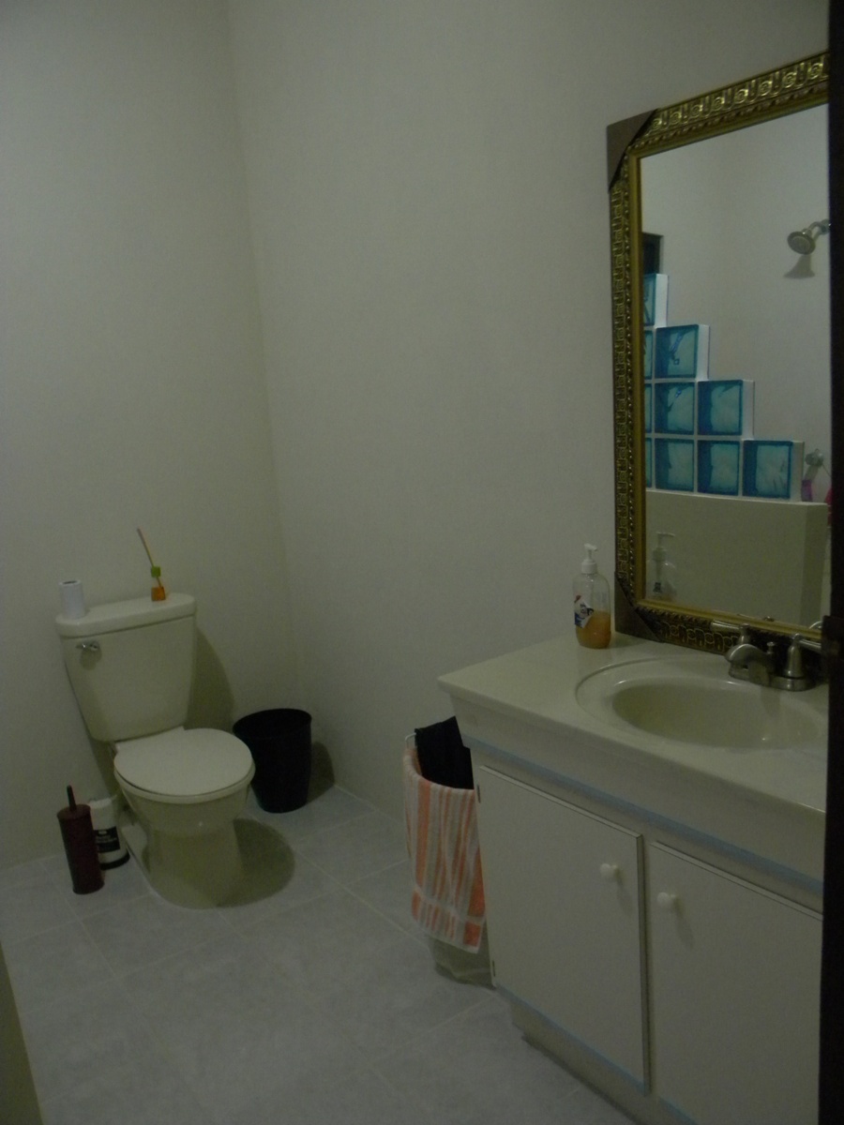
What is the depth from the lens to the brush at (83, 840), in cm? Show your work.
Edge pixels: (67, 786), (90, 894)
Actual size across the line of sight ≈ 33.5 cm
Size in pixels = √((90 − 67)² + (894 − 786)²) = 110 px
Focal length ≈ 910 px
Depth = focal length × actual size / size in pixels = 910 × 33.5 / 110 = 277.1 cm
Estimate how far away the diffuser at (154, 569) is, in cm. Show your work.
Edge pixels: (141, 529), (156, 602)
Actual size across the line of sight ≈ 24.9 cm
Size in pixels = √((156 − 141)² + (602 − 529)²) = 75 px
Depth = focal length × actual size / size in pixels = 910 × 24.9 / 75 = 302.1 cm
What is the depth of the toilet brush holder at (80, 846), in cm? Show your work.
Edge pixels: (67, 786), (90, 894)
Actual size across the line of sight ≈ 33.5 cm
Size in pixels = √((90 − 67)² + (894 − 786)²) = 110 px
Depth = focal length × actual size / size in pixels = 910 × 33.5 / 110 = 277.1 cm
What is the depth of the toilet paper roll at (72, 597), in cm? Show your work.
Edge pixels: (71, 579), (74, 620)
Actual size across the line of sight ≈ 12.8 cm
Size in pixels = √((74 − 71)² + (620 − 579)²) = 41 px
Depth = focal length × actual size / size in pixels = 910 × 12.8 / 41 = 284.1 cm
